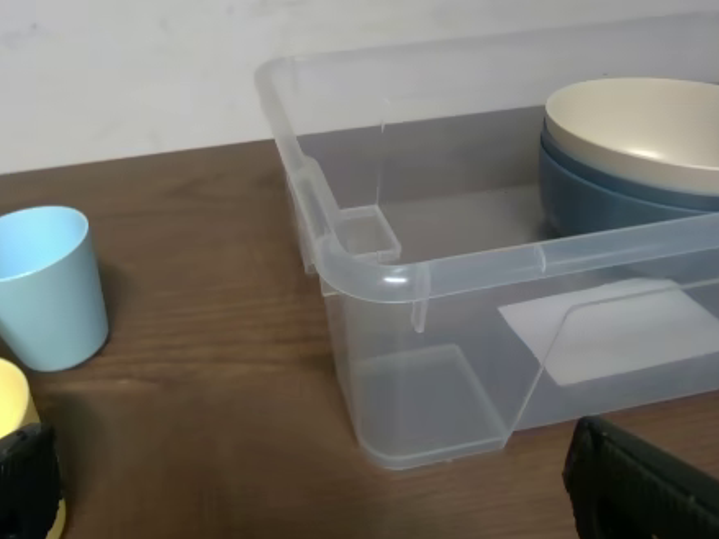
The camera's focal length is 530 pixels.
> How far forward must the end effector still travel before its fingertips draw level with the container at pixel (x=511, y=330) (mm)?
Around 106 millimetres forward.
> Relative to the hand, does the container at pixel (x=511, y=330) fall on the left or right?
Confirmed: right.
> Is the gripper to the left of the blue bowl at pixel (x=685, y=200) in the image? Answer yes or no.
yes
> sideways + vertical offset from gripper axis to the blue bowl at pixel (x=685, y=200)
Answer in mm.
The gripper should go 219 millimetres right and 30 millimetres down.
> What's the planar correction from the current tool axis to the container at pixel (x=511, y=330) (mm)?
It's 84 millimetres right and 45 millimetres down.
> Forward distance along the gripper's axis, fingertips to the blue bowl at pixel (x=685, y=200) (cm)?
21.5 centimetres forward.
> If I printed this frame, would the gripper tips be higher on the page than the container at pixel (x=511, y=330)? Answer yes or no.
No.
